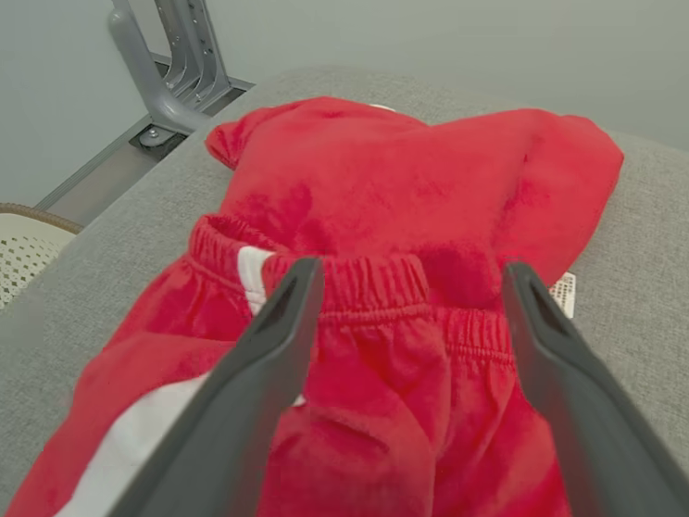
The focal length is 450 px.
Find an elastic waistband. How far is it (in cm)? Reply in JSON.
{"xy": [376, 285], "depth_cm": 10.8}
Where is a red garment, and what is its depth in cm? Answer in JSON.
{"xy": [413, 508], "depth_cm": 9.5}
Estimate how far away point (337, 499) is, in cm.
9.9
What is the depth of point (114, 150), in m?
0.689
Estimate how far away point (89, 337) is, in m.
0.215
